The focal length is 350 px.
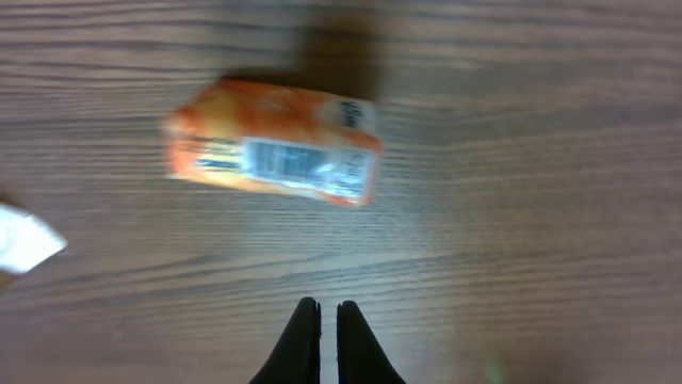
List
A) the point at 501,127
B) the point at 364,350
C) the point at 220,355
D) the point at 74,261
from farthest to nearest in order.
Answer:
the point at 220,355 > the point at 74,261 > the point at 501,127 > the point at 364,350

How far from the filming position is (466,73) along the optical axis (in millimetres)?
153

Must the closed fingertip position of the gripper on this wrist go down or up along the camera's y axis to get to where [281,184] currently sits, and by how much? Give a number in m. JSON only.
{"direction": "up", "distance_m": 0.037}

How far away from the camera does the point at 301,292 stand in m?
0.231

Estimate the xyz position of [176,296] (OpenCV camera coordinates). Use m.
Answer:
(-0.111, 0.072, 0.237)

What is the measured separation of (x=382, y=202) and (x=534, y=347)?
17.8 centimetres

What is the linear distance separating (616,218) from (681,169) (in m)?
0.037

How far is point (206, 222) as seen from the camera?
0.202 m

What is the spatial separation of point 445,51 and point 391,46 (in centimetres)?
2.4

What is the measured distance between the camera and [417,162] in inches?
7.00

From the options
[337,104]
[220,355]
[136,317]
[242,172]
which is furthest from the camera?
[220,355]

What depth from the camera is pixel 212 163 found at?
0.120m

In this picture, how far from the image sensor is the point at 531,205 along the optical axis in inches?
7.47

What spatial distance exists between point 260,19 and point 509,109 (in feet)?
0.392

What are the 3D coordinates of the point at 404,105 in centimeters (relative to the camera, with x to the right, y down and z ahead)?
(3.1, -4.0, 16.2)

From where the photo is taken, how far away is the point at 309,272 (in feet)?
0.726

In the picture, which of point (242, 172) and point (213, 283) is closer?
point (242, 172)

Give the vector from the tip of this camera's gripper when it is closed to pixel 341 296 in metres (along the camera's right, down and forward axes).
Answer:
(0.003, 0.036, 0.137)

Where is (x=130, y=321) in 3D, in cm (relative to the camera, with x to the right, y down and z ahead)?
(-15.3, 9.7, 25.3)

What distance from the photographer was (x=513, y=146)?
0.563ft

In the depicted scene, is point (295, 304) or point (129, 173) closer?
point (129, 173)

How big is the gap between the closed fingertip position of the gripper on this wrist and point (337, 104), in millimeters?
88

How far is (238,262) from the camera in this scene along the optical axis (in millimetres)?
218

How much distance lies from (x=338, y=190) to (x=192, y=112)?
5.8 cm

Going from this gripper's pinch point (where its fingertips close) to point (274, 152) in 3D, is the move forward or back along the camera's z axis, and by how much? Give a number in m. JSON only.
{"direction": "forward", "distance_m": 0.025}

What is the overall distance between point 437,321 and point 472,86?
0.542ft

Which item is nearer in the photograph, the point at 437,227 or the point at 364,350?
the point at 364,350
